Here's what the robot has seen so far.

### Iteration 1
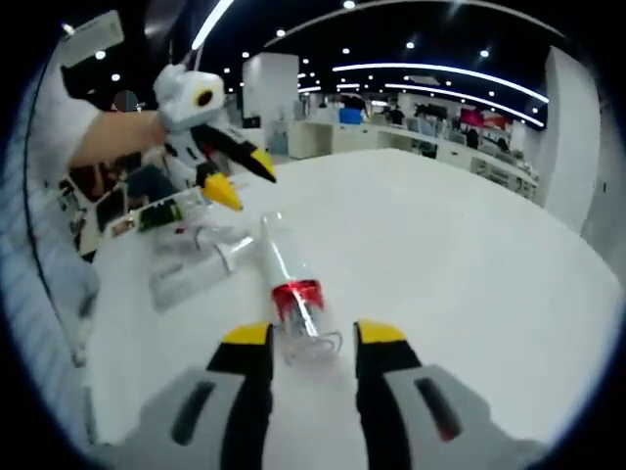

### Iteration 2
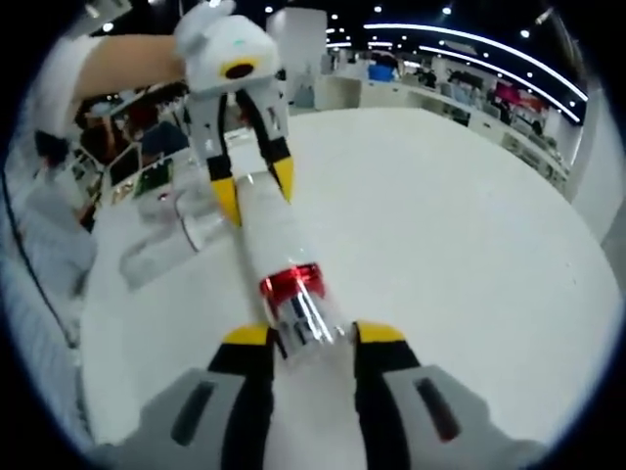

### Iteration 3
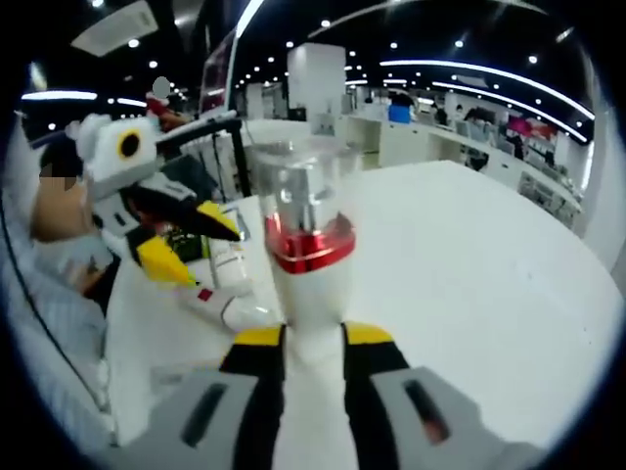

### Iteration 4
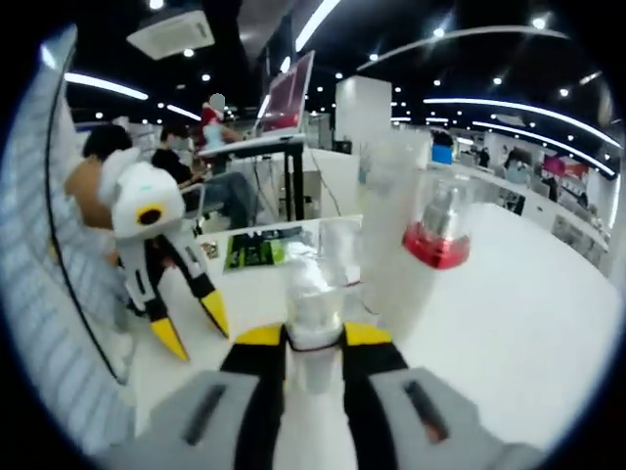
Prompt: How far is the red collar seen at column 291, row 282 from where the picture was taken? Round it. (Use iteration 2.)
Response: Approximately 11 cm.

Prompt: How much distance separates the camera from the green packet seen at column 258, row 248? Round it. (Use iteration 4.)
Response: Roughly 34 cm.

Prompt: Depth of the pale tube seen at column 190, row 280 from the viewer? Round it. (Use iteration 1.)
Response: The depth is 16 cm.

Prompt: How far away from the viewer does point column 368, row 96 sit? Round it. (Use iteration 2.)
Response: Close to 222 cm.

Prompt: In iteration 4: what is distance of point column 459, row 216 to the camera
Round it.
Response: Roughly 9 cm.

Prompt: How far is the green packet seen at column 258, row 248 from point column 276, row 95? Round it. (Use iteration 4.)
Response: Somewhere around 56 cm.

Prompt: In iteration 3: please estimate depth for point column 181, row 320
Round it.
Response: The depth is 18 cm.

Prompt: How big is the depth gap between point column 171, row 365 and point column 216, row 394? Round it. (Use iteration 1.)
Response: Close to 6 cm.

